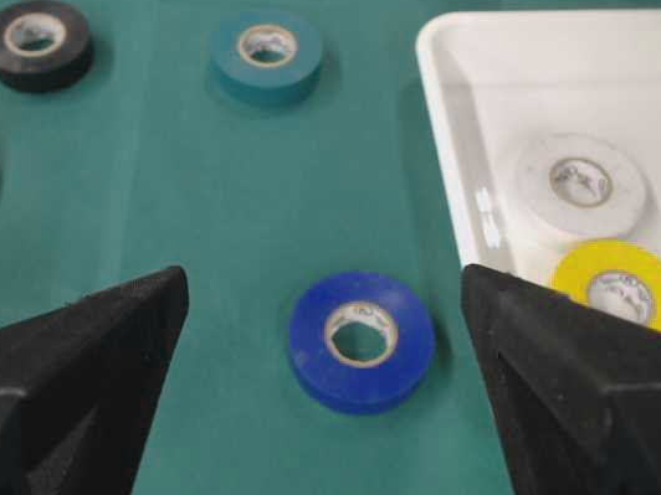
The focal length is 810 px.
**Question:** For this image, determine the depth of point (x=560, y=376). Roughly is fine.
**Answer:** approx. 4 inches

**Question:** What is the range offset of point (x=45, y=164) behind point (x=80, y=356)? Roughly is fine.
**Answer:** approx. 14 inches

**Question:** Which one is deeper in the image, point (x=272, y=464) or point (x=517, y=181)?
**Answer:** point (x=517, y=181)

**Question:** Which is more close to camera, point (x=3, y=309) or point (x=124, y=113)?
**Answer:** point (x=3, y=309)

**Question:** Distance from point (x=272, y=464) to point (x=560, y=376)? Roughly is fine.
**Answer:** approx. 12 inches

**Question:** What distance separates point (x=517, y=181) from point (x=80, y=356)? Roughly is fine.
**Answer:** approx. 15 inches

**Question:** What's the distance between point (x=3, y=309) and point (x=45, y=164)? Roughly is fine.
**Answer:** approx. 4 inches

